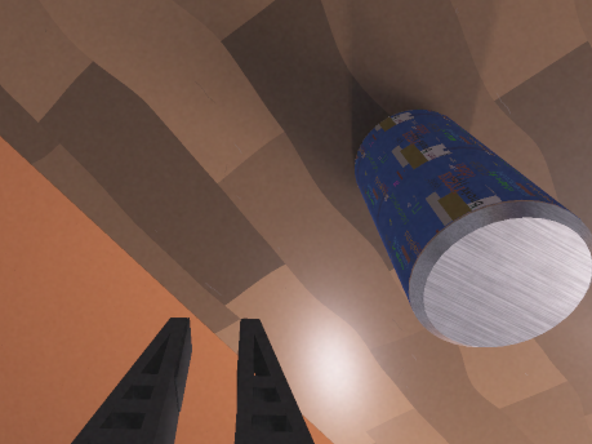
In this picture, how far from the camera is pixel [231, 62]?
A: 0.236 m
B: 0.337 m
A
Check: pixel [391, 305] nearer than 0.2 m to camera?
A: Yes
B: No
B
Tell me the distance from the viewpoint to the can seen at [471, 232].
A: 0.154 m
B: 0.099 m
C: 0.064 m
A
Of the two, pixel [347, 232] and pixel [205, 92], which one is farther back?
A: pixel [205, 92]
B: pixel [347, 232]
B
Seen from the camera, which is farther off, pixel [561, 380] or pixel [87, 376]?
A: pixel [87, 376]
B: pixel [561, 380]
A
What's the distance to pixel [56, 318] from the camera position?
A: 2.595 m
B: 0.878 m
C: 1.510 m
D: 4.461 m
C
